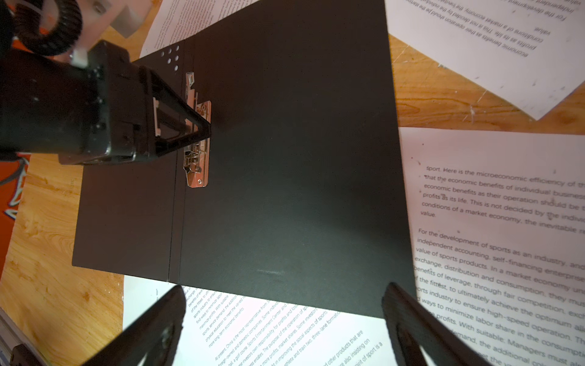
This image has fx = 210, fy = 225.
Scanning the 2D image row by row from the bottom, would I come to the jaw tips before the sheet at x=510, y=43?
yes
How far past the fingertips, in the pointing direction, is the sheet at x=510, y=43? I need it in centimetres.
10.8
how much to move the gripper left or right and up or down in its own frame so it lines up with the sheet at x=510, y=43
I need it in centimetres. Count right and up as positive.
(16.3, 10.2)
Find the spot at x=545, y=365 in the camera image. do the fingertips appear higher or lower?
higher
